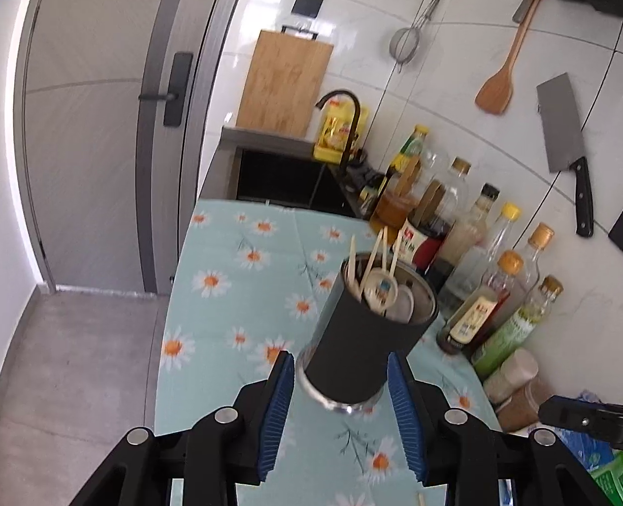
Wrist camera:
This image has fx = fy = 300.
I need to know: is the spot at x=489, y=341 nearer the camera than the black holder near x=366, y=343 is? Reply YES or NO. NO.
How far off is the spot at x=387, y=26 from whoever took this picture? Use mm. About 834 mm from the camera.
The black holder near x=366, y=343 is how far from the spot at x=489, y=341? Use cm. Looks like 28.4 cm.
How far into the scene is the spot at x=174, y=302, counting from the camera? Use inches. Looks like 15.7 in.
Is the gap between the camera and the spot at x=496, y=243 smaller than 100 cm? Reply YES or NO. YES.
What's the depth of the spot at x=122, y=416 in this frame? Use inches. Maybe 36.2 in.
